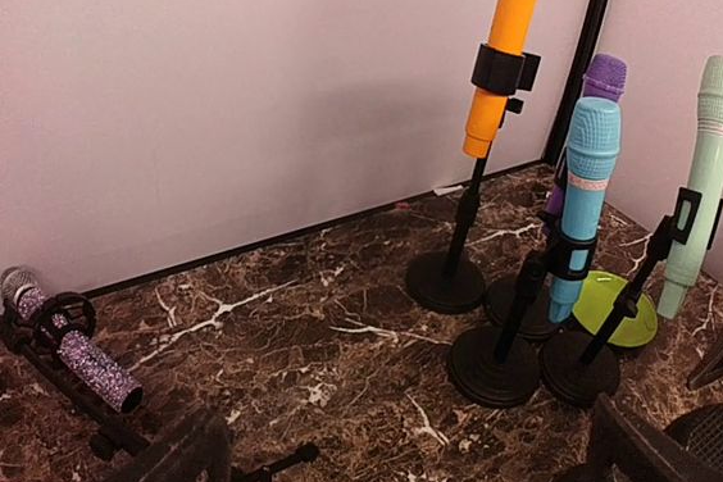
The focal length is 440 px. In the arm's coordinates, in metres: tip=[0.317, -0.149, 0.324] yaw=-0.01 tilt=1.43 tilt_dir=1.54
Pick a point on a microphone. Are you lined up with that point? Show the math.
Microphone: pixel (722, 94)
Where the gripper would land if it went straight down: below the image
Error right in the image ≈ 0.258 m
Error up in the image ≈ 0.241 m
Image right, in the arm's axes = (cos(yaw), sin(yaw)) = (cos(-0.01), sin(-0.01)) = (1.000, -0.010)
Image up, in the arm's axes = (-sin(yaw), cos(yaw)) = (0.010, 1.000)
Move = error right × image right + error up × image up = 0.258 × (1.000, -0.010) + 0.241 × (0.010, 1.000) = (0.260, 0.238) m
New position = tip + move = (0.317, -0.149) + (0.260, 0.238) = (0.577, 0.089) m
Length of the move = √(0.260² + 0.238²) = 0.352 m
Lined up (within 0.02 m)? 0.352 ≥ 0.02, so no
